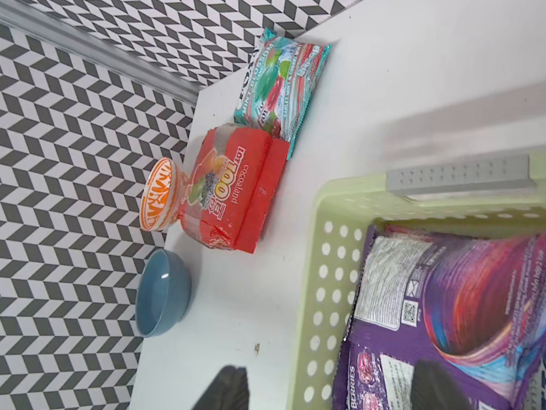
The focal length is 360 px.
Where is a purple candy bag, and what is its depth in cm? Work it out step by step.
Pixel: (458, 299)
Endpoints: (353, 311), (538, 354)
Span in pixels = √((538 - 353)² + (354 - 311)²) = 190 px
True span ≈ 11.2 cm
Distance from the camera = focal length × true span / span in pixels = 360 × 11.2 / 190 = 21.2 cm
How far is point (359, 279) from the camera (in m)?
0.276
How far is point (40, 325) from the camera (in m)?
0.557
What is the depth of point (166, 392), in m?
0.513
